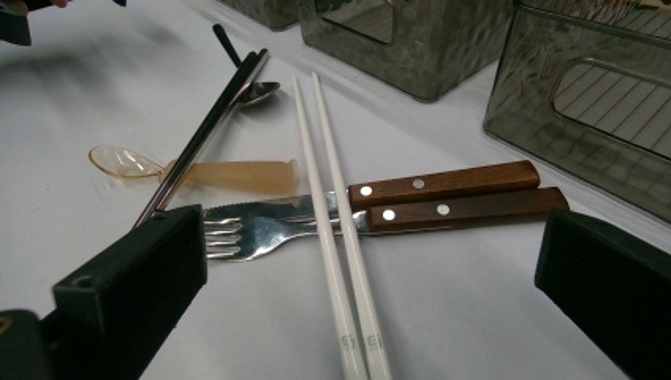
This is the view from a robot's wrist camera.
- I'm trying to figure out if the spot at pixel (421, 252) or the spot at pixel (48, 72) is closer to the camera. Which?
- the spot at pixel (421, 252)
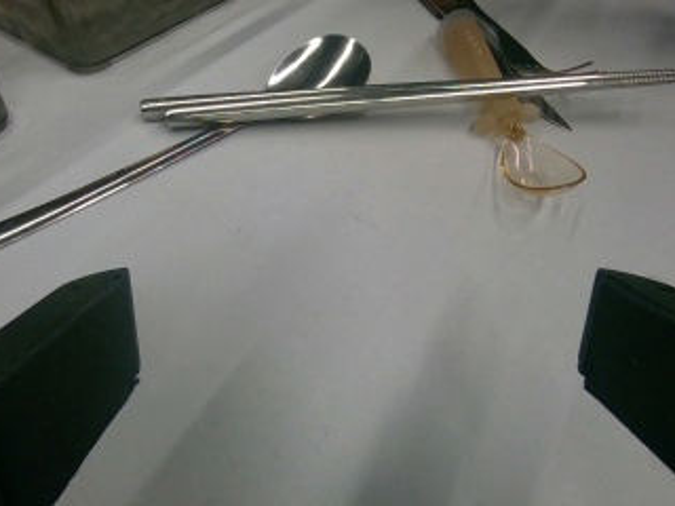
- I'm trying to figure out if the spot at pixel (657, 367) or the spot at pixel (186, 66) is closer to the camera. Which?
- the spot at pixel (657, 367)
